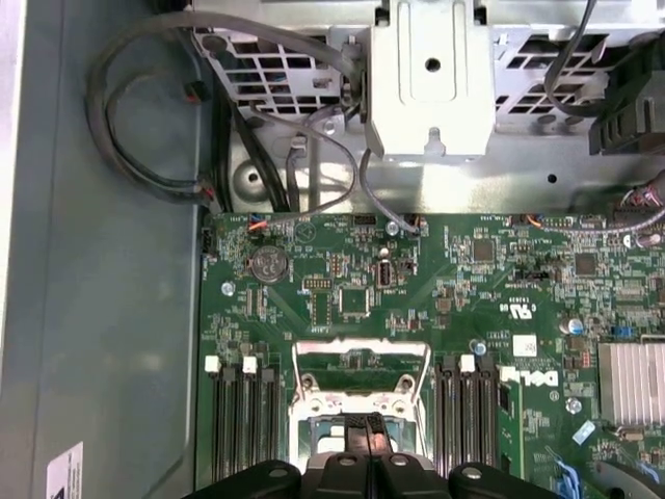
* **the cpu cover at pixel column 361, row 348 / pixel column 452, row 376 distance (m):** 0.052
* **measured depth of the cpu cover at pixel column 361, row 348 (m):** 0.233
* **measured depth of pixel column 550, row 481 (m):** 0.225
